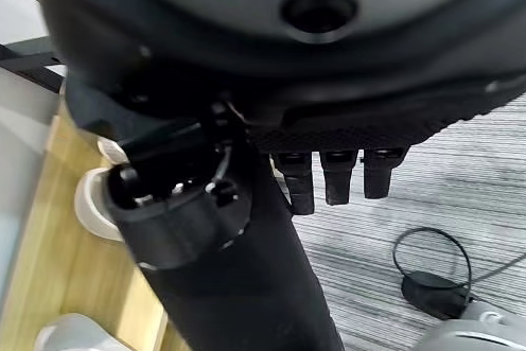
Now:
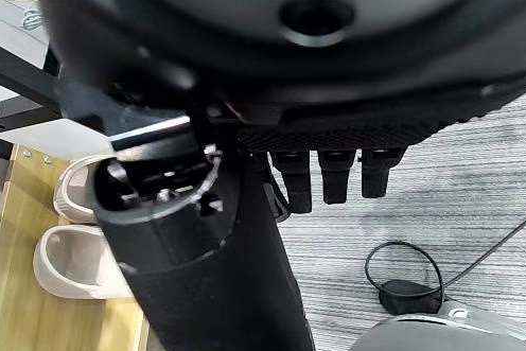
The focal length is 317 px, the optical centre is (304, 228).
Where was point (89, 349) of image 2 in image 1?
[120, 289]
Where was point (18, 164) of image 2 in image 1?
hidden
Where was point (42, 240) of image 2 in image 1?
[85, 179]
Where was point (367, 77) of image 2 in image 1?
on the gripper
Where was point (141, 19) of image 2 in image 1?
on the gripper
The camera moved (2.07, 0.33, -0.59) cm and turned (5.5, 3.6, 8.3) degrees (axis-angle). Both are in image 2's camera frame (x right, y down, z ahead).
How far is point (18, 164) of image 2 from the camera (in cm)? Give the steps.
Match in image 1: hidden, so can't triangulate
Estimated depth ≈ 47.5 cm
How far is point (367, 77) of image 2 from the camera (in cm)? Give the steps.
Match in image 1: it moves with the camera, so can't triangulate
Estimated depth ≈ 4.9 cm
